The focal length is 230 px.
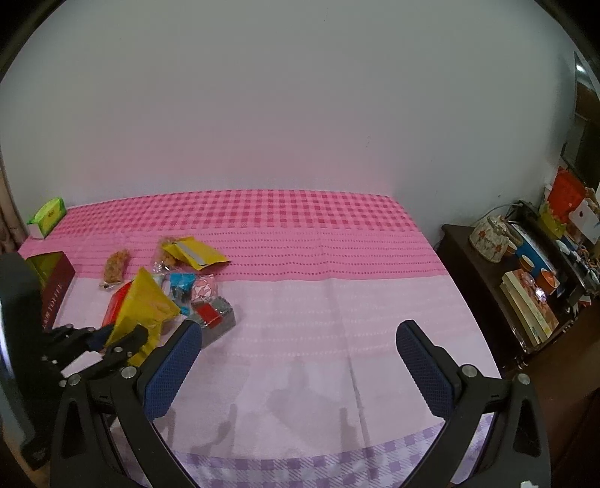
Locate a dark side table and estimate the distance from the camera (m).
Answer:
[476,283], 0.500 m

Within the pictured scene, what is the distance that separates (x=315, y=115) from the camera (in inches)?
17.37

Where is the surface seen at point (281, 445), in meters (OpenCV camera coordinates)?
(-0.018, 0.192, 0.175)

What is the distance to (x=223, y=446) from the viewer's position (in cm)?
16.6

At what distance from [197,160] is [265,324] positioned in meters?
0.421

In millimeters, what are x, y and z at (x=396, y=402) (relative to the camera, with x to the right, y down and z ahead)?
(114, 171, 212)

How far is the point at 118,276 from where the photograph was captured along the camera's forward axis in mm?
295

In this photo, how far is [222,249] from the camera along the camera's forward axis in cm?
38.2

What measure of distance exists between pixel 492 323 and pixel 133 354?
709 millimetres

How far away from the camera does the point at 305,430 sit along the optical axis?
18.9 centimetres

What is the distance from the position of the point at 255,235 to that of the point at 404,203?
44.2 centimetres

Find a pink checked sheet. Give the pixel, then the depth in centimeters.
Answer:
(263, 222), 44.8 centimeters

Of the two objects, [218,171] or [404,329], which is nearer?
[404,329]

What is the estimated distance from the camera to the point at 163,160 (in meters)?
0.465

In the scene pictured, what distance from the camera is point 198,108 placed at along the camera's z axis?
0.399 metres

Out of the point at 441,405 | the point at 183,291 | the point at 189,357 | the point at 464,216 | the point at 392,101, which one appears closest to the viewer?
the point at 441,405

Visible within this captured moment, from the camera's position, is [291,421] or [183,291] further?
[183,291]

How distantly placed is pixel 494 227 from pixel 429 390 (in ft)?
2.257

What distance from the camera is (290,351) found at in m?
0.259

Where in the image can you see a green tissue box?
(48, 218)
